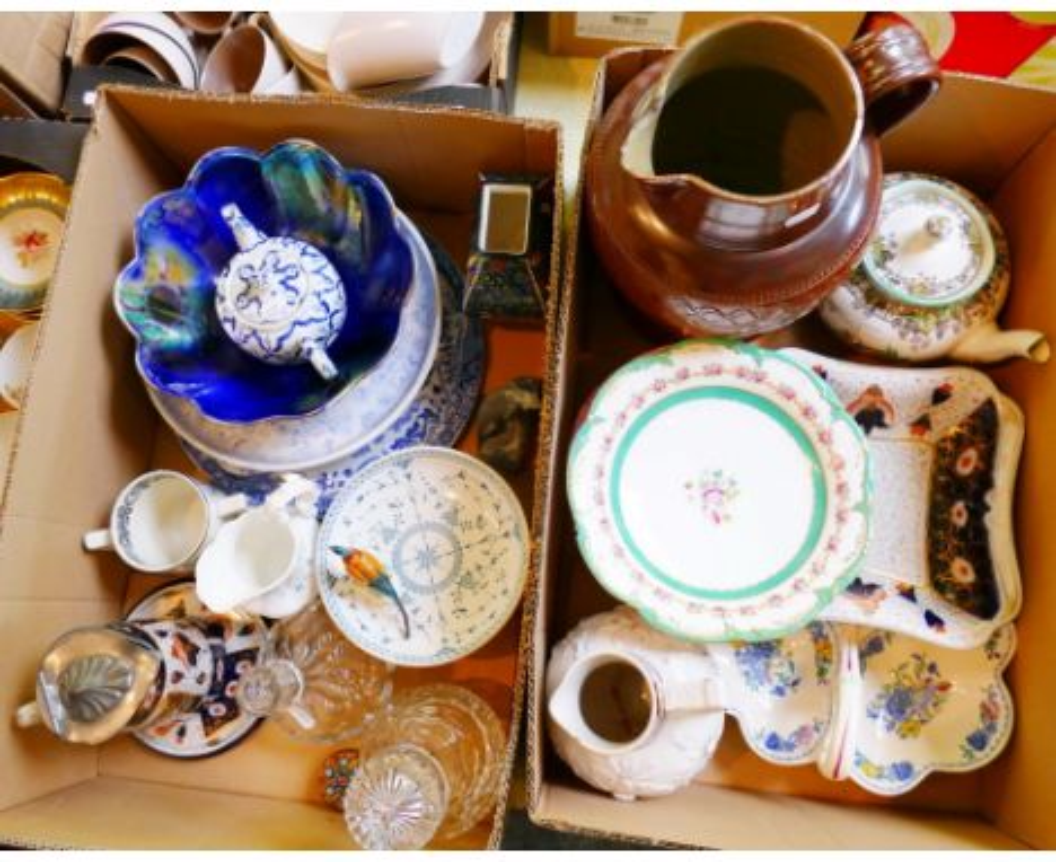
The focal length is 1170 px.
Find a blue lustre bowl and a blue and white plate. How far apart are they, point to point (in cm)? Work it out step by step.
Blue lustre bowl: at (208, 251), depth ≈ 90.2 cm
Blue and white plate: at (416, 420), depth ≈ 90.5 cm
Difference in the image plane ≈ 20.7 cm
Depth difference = 90.5 − 90.2 = 0.3 cm
Total distance = √(difference in the image plane² + depth difference²) = √(20.7² + 0.3²) = 20.7 cm
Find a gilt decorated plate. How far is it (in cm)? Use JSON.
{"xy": [720, 490], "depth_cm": 86.0}
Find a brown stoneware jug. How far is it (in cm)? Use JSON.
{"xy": [750, 172], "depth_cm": 79.3}
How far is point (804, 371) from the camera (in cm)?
84.8
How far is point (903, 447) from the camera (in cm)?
89.4
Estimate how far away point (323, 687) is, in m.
0.887
